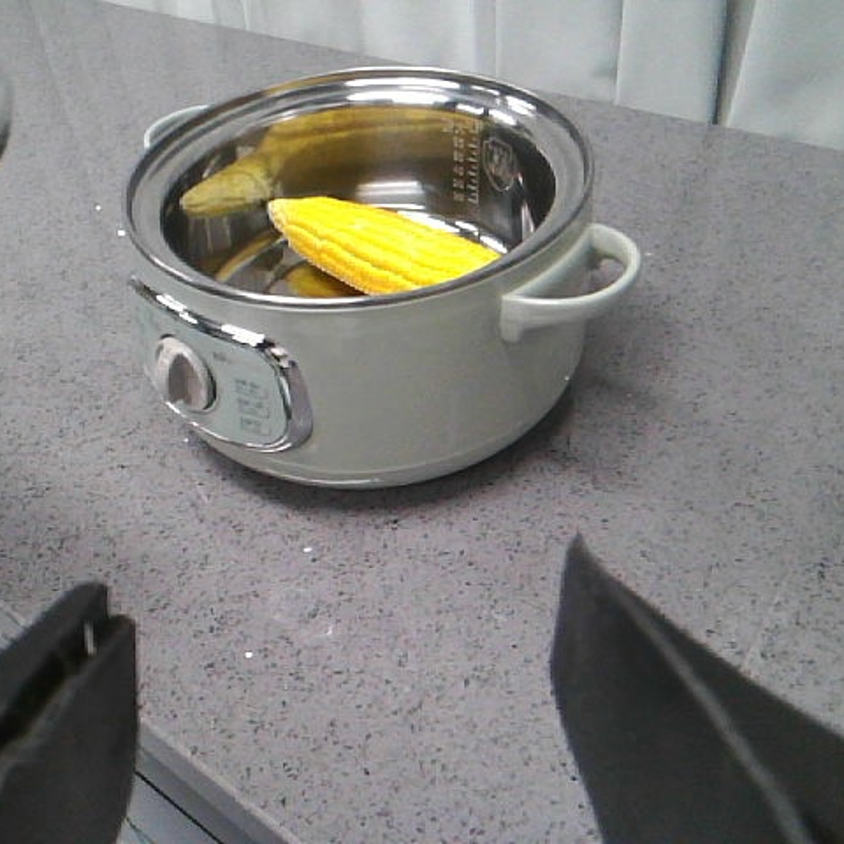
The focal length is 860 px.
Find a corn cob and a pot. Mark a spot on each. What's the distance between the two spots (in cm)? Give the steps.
Corn cob: pixel (356, 136), depth ≈ 53.1 cm
Pot: pixel (340, 391), depth ≈ 38.4 cm
Difference across the image ≈ 15.8 cm
Depth difference = 53.1 - 38.4 = 14.7 cm
Distance = √(difference across the image² + depth difference²) = √(15.8² + 14.7²) = 21.6 cm
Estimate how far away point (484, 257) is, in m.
0.437
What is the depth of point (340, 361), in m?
0.374
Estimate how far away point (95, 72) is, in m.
0.932
